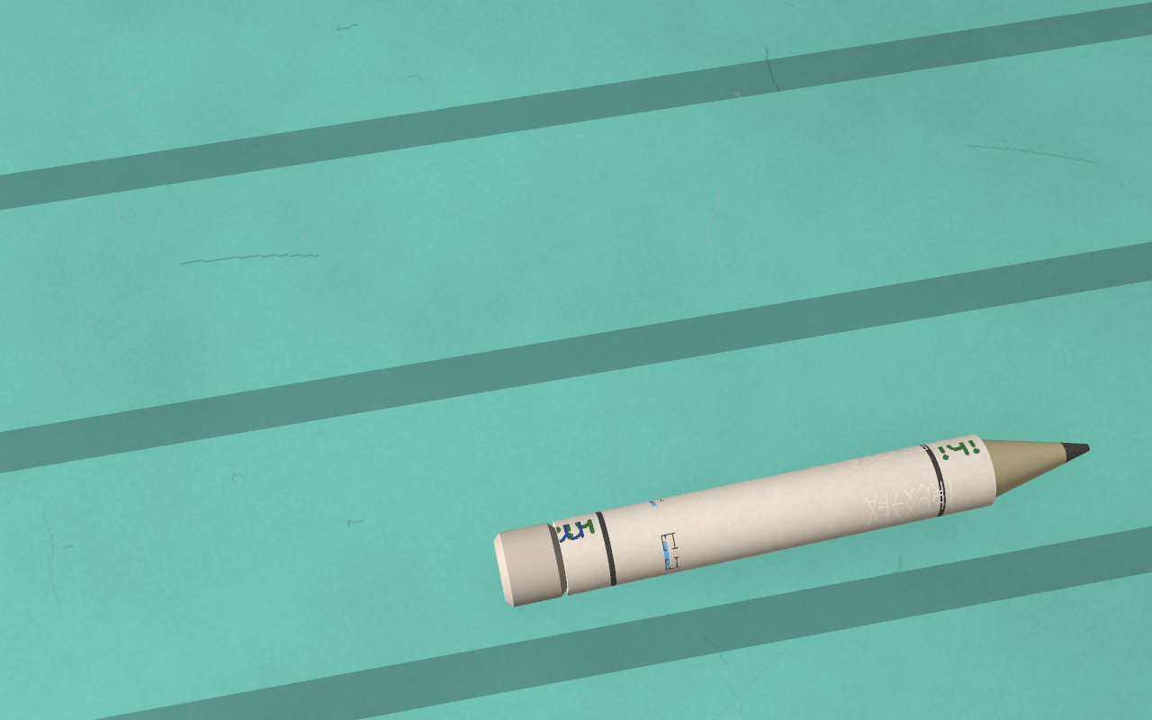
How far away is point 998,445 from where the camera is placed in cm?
21.4

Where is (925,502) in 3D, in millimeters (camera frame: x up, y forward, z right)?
(-21, 210, 51)

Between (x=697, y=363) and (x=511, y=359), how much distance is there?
29mm

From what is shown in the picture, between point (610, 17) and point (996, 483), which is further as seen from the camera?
point (610, 17)

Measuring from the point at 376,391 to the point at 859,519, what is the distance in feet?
0.251

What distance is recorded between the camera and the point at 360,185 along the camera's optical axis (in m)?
0.241

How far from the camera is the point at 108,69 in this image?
0.822ft

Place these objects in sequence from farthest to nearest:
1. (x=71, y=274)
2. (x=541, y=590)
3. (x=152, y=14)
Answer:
(x=152, y=14) → (x=71, y=274) → (x=541, y=590)

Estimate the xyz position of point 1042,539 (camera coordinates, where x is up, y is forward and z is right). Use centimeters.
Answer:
(-2.7, 21.7, 7.0)

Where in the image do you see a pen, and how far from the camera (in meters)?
(766,515), 0.207 meters

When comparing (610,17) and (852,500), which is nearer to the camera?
(852,500)

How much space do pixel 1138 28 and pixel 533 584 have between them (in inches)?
5.86

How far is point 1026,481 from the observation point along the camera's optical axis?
215mm

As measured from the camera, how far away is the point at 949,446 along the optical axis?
8.36 inches

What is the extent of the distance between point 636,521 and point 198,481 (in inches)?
2.66

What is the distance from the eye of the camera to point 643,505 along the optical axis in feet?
0.686

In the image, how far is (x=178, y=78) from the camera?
0.250 m

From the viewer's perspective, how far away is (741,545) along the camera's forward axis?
0.681 feet
